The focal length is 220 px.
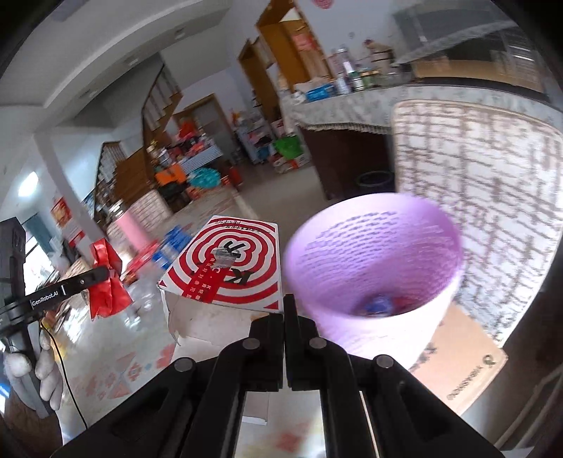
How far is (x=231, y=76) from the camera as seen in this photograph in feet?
12.44

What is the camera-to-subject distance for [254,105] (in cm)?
344.2

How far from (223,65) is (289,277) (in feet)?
17.43

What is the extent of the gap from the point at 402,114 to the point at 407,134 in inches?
1.83

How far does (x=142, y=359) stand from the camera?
0.800 feet

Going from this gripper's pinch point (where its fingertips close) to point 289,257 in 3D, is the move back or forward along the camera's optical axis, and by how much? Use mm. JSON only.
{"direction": "forward", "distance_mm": 128}

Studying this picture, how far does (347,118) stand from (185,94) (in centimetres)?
467.4

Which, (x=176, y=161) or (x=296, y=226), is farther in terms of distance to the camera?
(x=176, y=161)

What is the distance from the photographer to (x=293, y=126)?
1.56 m

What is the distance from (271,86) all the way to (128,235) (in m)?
3.40

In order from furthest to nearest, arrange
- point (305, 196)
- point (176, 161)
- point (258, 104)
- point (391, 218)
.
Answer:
point (258, 104) → point (176, 161) → point (305, 196) → point (391, 218)

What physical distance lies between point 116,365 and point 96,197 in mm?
4103

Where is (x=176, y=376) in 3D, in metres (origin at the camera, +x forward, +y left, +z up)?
(0.058, 0.035, -0.045)

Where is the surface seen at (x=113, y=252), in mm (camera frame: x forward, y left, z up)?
(220, 211, -11)

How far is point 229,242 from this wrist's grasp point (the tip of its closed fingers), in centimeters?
5.1

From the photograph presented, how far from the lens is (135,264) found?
0.52 metres

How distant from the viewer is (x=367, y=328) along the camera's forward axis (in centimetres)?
15.8

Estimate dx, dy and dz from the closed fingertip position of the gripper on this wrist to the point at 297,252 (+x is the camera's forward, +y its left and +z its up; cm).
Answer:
(15.0, -2.5, 2.5)

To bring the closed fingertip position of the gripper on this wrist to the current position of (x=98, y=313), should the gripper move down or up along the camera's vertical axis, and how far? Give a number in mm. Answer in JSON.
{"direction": "down", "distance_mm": 46}

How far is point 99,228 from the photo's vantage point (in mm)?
2482

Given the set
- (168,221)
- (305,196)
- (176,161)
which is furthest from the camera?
(176,161)

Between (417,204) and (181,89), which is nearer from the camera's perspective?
(417,204)

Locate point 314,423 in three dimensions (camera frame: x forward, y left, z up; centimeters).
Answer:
(12.2, -2.8, -13.9)

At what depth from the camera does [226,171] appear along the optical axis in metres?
3.12

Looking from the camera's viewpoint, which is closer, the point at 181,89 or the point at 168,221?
the point at 168,221

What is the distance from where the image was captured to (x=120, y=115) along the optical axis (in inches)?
138.31

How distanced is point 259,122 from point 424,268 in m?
4.11
